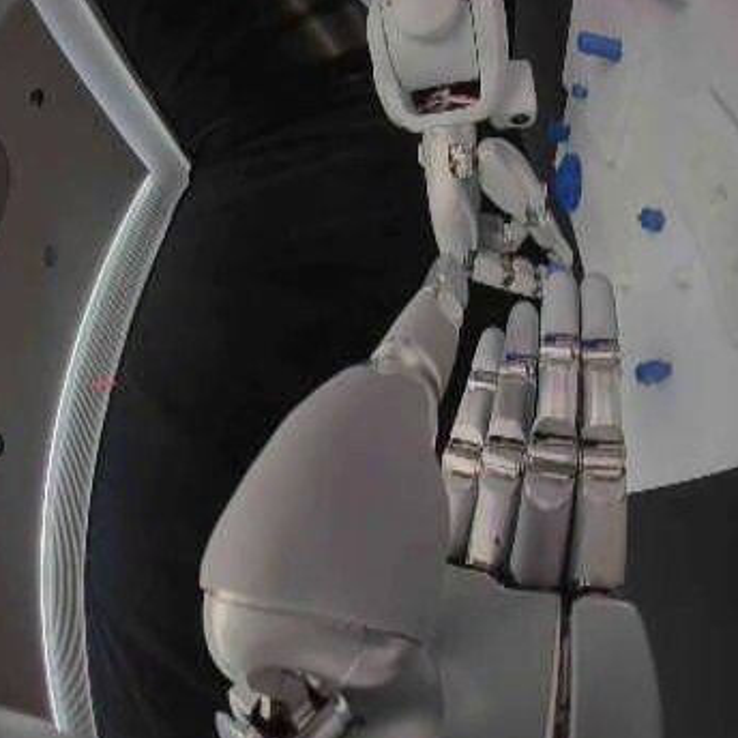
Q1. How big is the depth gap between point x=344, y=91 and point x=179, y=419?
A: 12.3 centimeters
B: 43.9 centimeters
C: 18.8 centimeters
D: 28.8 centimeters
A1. D

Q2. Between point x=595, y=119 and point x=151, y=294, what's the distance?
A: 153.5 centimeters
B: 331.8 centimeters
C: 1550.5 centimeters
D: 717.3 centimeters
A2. A

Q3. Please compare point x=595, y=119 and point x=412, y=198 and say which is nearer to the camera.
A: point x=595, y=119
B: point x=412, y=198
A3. A

